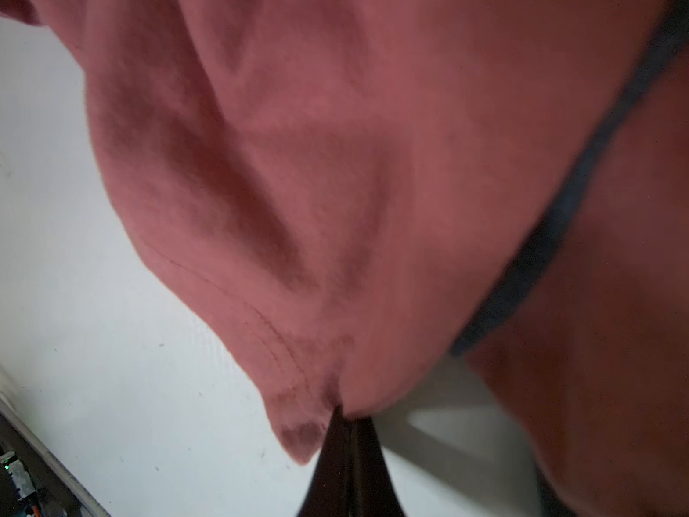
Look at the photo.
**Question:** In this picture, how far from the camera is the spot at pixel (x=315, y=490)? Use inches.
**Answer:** 2.4 inches.

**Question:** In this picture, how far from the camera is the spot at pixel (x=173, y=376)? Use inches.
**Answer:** 5.9 inches.

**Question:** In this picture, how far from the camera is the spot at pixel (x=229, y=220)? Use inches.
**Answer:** 3.1 inches.

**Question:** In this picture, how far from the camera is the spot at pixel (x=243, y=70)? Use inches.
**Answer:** 2.7 inches.

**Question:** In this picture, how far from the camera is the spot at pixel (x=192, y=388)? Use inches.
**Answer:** 5.7 inches.

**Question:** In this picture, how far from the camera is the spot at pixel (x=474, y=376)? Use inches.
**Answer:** 3.1 inches.

